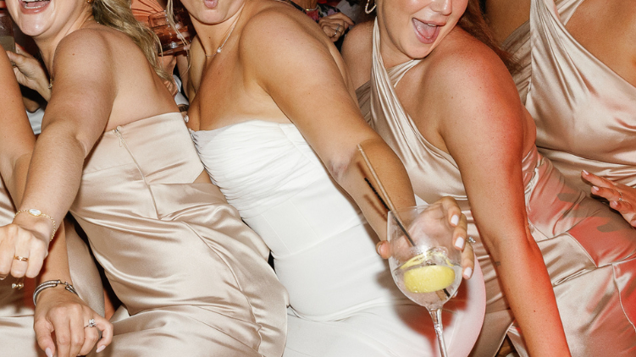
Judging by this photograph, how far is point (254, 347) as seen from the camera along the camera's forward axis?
2.13m

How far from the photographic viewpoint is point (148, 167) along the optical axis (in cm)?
219

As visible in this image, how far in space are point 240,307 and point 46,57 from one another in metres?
0.99

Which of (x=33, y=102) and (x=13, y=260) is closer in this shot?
(x=13, y=260)

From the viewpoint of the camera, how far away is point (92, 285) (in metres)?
2.52

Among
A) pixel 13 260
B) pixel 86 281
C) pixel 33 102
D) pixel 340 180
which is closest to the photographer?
pixel 13 260

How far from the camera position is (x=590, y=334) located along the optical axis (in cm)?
254

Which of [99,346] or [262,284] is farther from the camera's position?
[262,284]

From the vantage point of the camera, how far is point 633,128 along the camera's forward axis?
110 inches

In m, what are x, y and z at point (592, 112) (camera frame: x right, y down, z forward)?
(0.88, -0.21, 2.81)

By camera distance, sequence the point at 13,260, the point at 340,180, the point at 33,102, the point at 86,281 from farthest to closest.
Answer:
the point at 33,102, the point at 86,281, the point at 340,180, the point at 13,260

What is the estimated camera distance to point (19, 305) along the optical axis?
7.51 ft

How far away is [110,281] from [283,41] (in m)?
0.76

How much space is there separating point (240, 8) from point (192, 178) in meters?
0.50

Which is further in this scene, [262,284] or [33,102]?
[33,102]

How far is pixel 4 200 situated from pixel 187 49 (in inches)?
30.4

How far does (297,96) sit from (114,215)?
0.56 metres

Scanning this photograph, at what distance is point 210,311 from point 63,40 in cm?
79

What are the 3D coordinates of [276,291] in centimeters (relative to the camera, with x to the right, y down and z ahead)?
(-11, 29, 223)

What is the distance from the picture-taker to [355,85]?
2879 millimetres

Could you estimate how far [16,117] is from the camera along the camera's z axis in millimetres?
2141

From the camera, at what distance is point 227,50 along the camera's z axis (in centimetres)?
233

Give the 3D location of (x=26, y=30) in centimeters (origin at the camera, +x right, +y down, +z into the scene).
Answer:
(-83, -42, 236)
